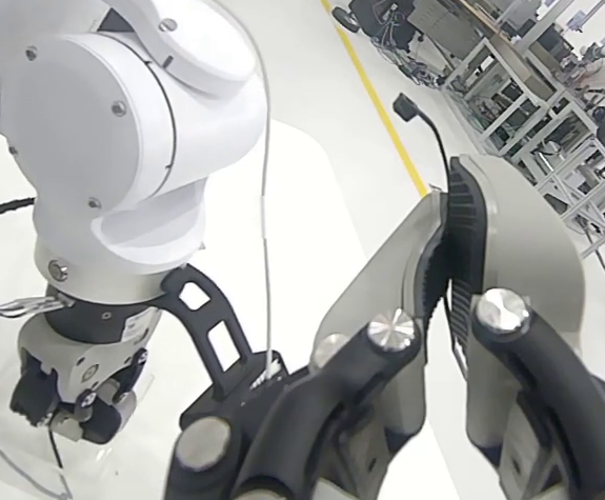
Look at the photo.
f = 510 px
Along the viewing direction, how far away is the spot at (282, 285)? No need to be exact.
Measured from the camera, the spot at (282, 285) is 0.65 m away.
Report the point-to-point distance between the spot at (282, 285) and the spot at (598, 428). No need to be exact.
The spot at (282, 285) and the spot at (598, 428) are 0.59 m apart.
is the spot at (31, 141) nearer to camera compared to the spot at (366, 45)
Yes
Which sits further from the lens, the spot at (598, 428) or the spot at (150, 70)?
Comparing the spot at (598, 428) and the spot at (150, 70), the more distant object is the spot at (150, 70).
how far away is the spot at (31, 141) from the spot at (311, 317)
No need to be exact.
Going straight from the spot at (311, 317) to the spot at (31, 141) covers 0.45 m.
Distance from camera to the spot at (161, 157): does it exceed 0.15 m?
Yes
Find the depth of the spot at (311, 317). No need to be exact.
From the viewpoint of this photo, the spot at (311, 317) is 0.65 m away.
I'd like to know the distance between the spot at (161, 157) and the spot at (150, 70). No need to be exact.
The segment joining the spot at (161, 157) and the spot at (150, 70) has a length of 0.04 m.
